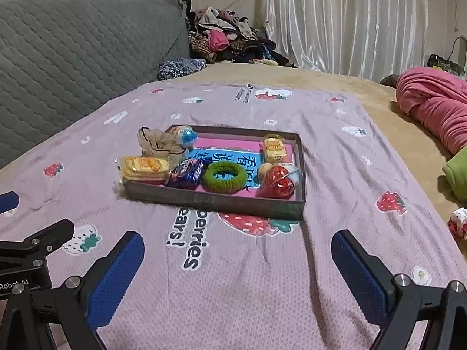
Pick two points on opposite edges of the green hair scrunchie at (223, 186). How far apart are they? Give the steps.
Physical span: about 7.1 cm
Opposite edges: (204, 175), (246, 179)
Apparent span = sqrt((246 - 204)^2 + (179 - 175)^2) = 42 px
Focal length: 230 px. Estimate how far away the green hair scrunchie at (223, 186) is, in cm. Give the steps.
Distance = focal length * physical span / apparent span = 230 * 7.1 / 42 = 38.9 cm
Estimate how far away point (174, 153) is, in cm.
43.4
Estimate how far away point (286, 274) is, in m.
0.24
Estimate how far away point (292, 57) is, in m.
2.23
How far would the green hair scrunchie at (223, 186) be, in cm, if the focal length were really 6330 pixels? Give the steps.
Distance = focal length * physical span / apparent span = 6330 * 7.1 / 42 = 1070.1 cm
